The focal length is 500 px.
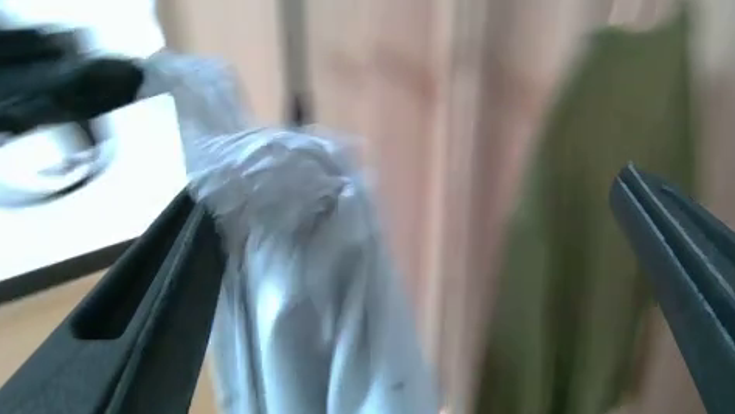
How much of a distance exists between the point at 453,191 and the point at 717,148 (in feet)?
1.278

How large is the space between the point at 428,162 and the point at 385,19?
0.803 feet

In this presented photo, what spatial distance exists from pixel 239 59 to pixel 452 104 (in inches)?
19.75

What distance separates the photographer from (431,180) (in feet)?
2.877

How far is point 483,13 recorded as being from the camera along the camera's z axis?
0.699m

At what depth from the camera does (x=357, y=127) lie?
36.87 inches

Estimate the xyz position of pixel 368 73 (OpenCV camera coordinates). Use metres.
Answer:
(0.003, -0.230, 0.866)

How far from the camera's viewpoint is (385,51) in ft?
2.706

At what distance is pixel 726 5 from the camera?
521mm

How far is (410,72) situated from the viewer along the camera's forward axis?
814mm

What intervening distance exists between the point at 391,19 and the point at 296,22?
0.688 feet

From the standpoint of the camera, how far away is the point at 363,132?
3.055ft

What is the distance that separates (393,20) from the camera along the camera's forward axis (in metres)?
0.790

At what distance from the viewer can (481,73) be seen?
73.7 cm

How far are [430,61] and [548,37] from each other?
188 mm

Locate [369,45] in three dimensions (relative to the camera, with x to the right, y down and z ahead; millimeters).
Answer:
(5, -270, 837)

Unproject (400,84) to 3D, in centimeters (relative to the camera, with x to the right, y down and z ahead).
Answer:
(5.7, -20.4, 83.4)
